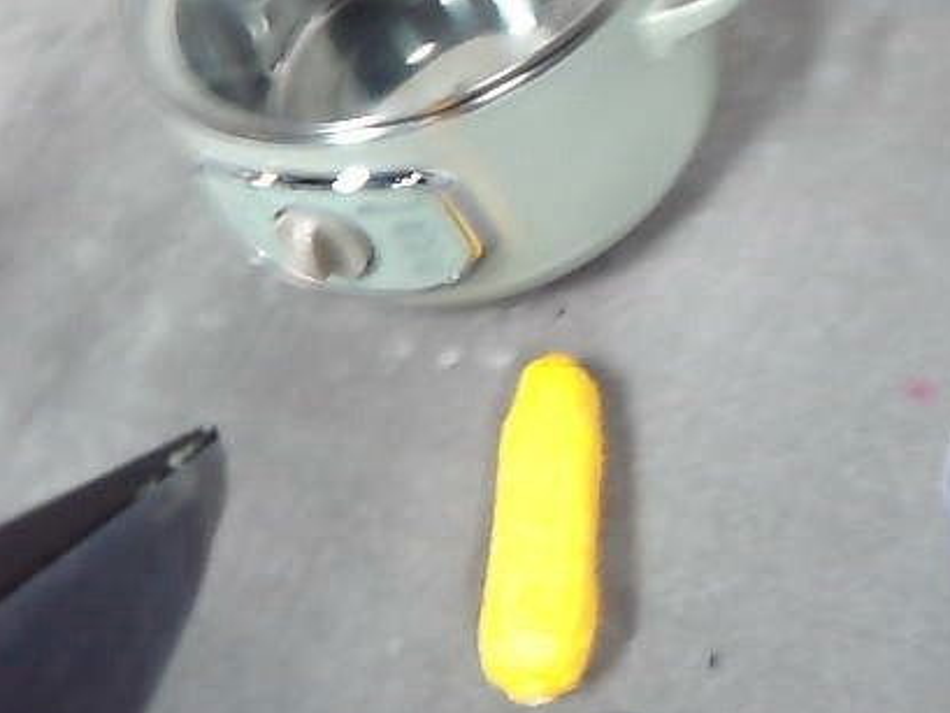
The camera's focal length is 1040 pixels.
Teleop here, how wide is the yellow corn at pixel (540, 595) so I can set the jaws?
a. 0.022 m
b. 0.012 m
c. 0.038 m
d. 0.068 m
c. 0.038 m
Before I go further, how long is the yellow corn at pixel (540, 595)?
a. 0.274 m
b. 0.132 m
b. 0.132 m
